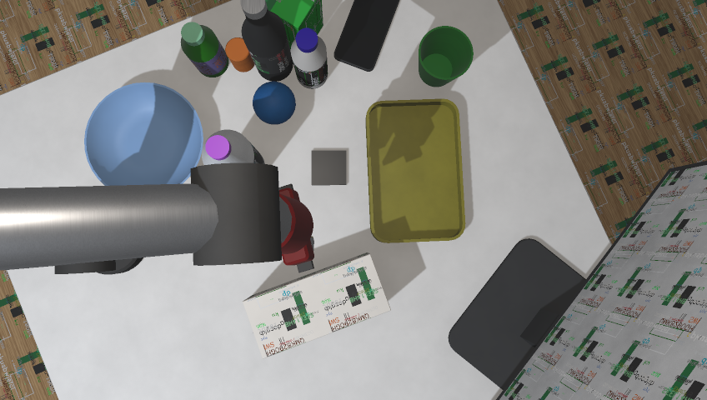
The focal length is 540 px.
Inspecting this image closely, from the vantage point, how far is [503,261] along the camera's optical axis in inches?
34.18

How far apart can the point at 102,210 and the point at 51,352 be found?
0.582m

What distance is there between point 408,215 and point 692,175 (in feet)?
1.290

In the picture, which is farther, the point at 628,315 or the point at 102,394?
the point at 102,394

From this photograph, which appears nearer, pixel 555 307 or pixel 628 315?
pixel 628 315

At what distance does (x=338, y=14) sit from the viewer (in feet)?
2.944

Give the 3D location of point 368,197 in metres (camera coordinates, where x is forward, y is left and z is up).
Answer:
(0.874, -0.025, 0.003)

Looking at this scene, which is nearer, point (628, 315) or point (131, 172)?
point (628, 315)

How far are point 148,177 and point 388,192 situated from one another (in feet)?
1.252

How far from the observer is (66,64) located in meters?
1.718

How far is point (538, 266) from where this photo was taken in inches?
34.12

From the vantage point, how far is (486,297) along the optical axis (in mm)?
861

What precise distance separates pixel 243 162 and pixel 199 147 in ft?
0.486

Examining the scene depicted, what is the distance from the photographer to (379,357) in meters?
0.859

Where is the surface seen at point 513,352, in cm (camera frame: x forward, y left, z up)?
(85.6, -25.1, -24.0)

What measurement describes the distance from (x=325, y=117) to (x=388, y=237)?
22.1 cm

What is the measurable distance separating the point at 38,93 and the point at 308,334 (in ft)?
1.899

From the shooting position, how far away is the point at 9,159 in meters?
0.865

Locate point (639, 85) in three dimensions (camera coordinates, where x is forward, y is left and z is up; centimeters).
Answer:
(176.7, -92.8, 37.2)

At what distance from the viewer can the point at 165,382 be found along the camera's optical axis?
84.7 cm

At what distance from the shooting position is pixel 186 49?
2.581 feet
